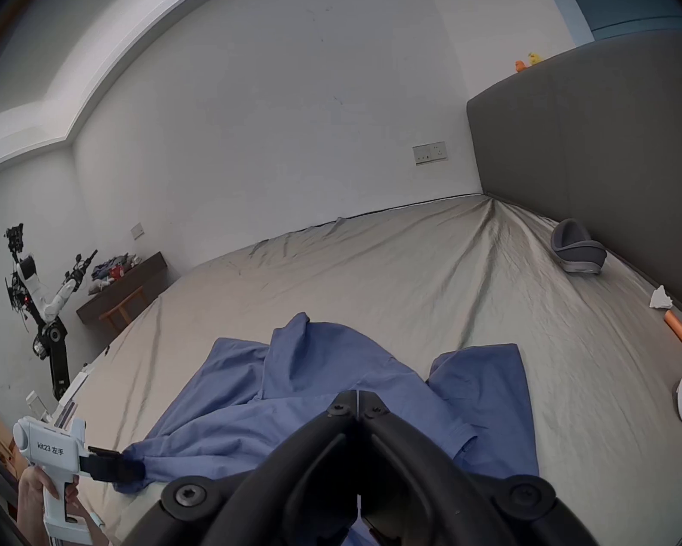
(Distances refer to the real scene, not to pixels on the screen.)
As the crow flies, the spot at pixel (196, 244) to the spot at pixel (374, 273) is 1.484 m.
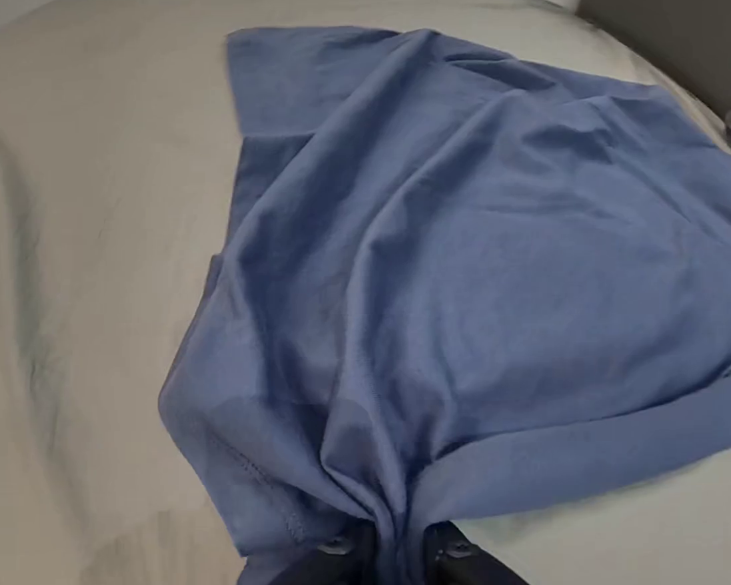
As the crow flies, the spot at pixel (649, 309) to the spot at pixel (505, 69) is 0.267 m.
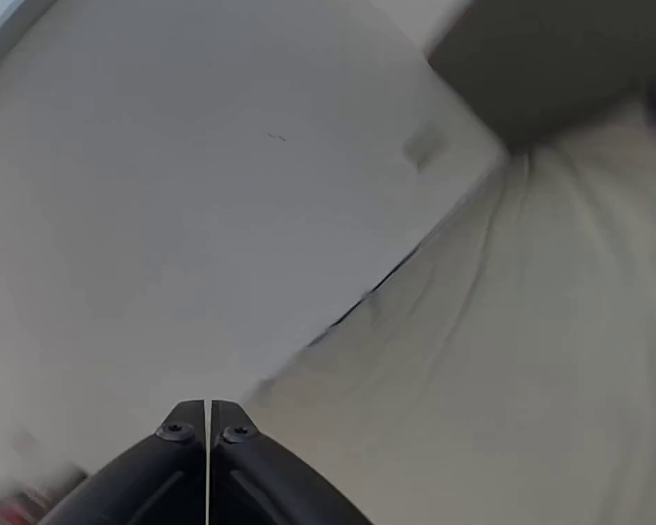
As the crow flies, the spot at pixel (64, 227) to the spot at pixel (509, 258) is 1.543 m.
